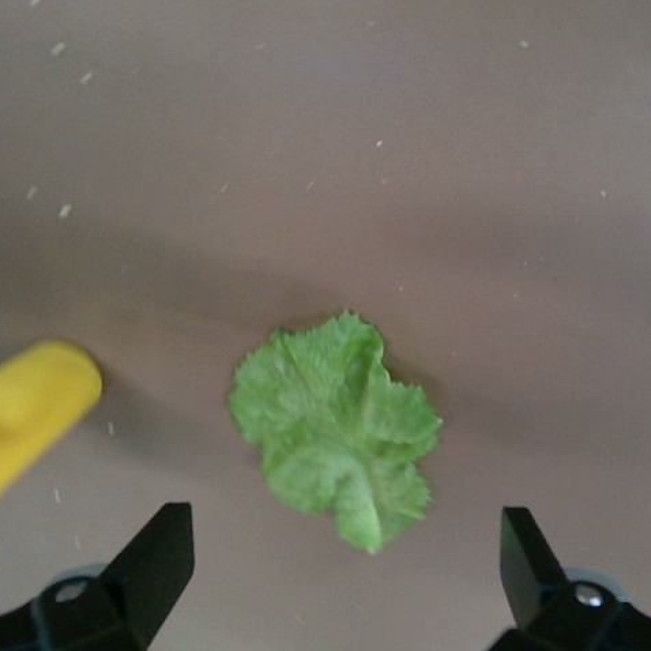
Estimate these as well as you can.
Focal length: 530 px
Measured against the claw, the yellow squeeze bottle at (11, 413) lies left.
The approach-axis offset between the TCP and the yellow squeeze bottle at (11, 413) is 8 centimetres.
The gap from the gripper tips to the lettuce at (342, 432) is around 15 centimetres.
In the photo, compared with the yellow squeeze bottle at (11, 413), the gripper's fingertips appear lower.
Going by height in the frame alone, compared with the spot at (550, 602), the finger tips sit higher.
